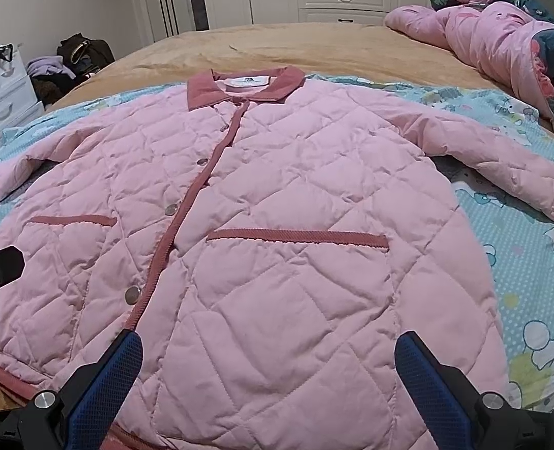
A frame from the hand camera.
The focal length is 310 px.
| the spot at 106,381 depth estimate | 7.4 cm |
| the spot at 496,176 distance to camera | 31.1 cm |
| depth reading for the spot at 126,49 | 267.7 cm |
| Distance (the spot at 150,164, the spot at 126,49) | 326.4 cm |
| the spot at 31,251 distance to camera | 25.4 cm |
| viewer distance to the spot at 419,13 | 118.2 cm |
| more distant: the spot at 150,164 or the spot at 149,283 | the spot at 150,164 |
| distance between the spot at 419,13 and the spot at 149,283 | 168.3 cm |
